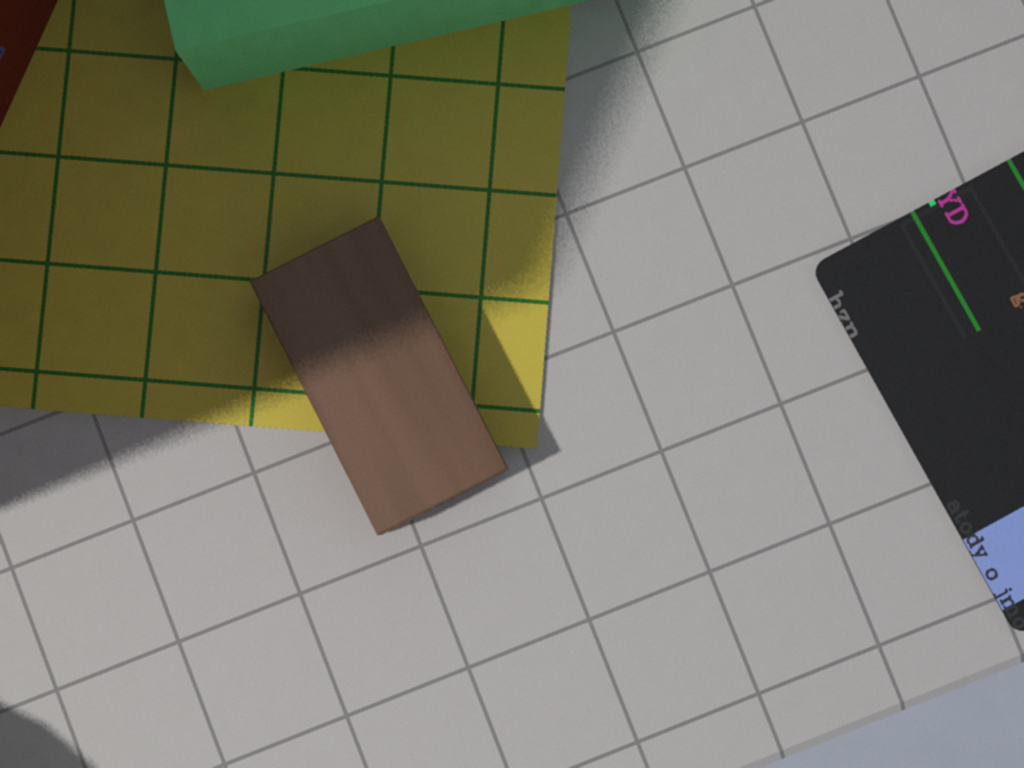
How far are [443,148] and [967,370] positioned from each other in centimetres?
11.7

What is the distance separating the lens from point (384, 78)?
1.135 feet

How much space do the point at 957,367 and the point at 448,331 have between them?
104 millimetres

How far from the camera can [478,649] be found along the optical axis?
13.32 inches

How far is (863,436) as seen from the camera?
34.2 centimetres

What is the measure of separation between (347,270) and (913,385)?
117mm

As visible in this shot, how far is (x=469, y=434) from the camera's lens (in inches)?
12.83

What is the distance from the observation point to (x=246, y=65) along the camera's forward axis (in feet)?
1.102

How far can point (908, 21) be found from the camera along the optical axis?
348mm

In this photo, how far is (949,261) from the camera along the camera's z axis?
1.127 ft

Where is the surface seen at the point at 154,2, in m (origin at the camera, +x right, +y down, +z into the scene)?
(-0.074, -0.079, 0.347)

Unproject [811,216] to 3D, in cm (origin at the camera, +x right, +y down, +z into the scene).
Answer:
(6.2, -3.5, 34.5)

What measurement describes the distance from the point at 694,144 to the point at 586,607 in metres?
0.098

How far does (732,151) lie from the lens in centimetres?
34.6

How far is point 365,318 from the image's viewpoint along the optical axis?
0.328 metres

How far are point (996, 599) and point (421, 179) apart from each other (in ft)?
0.476

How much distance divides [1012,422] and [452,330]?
116mm

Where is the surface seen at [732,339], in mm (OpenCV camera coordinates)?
(45, -9, 343)
